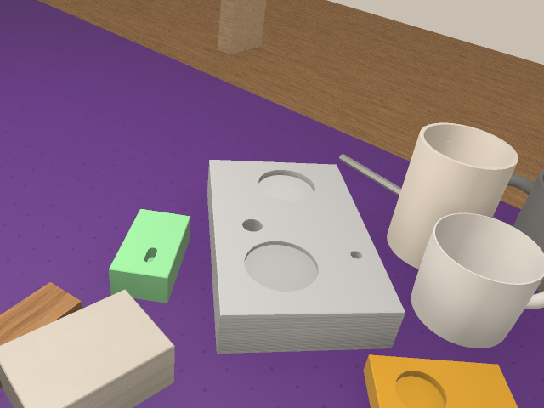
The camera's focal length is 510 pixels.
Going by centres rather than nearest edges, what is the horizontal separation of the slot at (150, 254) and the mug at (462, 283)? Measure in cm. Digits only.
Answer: 22
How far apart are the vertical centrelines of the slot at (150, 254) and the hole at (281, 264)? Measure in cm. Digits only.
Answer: 9
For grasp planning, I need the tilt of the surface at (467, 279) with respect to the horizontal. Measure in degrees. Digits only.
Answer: 90
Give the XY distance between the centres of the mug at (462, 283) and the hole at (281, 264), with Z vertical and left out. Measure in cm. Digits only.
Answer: 13
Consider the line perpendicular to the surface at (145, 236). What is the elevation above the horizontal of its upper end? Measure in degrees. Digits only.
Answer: 90
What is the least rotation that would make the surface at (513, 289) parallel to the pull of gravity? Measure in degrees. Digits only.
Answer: 0
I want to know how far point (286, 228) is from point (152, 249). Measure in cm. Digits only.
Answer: 9
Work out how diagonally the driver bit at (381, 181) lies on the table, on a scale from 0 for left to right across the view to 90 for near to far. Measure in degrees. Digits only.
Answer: 49
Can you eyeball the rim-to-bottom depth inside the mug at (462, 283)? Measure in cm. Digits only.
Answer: 6
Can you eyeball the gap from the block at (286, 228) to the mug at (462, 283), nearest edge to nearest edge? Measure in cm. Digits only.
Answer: 3
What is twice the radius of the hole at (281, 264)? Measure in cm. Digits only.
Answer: 5
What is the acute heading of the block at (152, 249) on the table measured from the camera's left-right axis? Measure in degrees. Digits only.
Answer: 85
